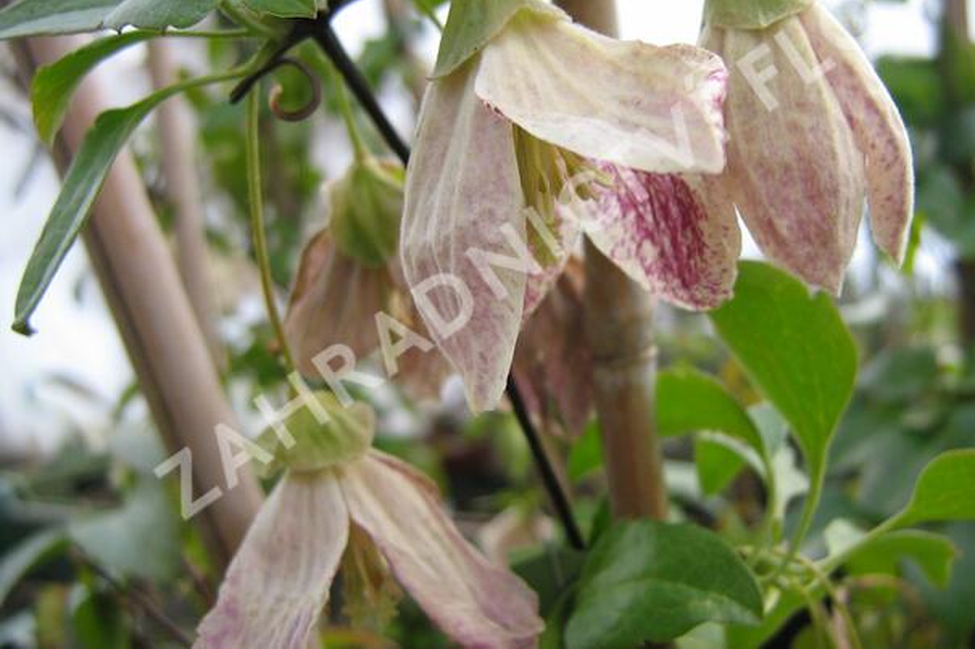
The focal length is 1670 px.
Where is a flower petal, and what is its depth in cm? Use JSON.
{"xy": [458, 227], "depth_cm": 20.9}
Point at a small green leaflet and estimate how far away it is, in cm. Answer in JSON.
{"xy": [82, 195], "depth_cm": 23.2}
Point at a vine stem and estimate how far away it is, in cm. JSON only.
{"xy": [260, 224], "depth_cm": 26.4}
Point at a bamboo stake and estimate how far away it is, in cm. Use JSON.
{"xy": [603, 277], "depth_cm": 27.6}
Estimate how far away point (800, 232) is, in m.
0.219
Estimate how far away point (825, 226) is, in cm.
21.8
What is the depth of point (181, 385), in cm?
30.4
